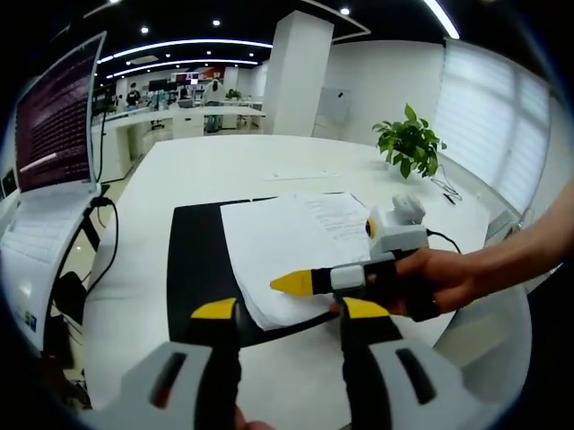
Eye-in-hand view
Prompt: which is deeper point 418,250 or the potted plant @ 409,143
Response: potted plant @ 409,143

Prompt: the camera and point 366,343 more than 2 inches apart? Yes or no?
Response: Yes.

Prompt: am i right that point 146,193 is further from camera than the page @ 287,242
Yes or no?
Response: Yes.

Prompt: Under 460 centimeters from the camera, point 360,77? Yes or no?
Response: Yes.

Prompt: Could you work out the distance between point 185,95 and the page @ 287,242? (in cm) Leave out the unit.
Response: 468.2

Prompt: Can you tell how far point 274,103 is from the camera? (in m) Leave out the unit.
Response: 2.521

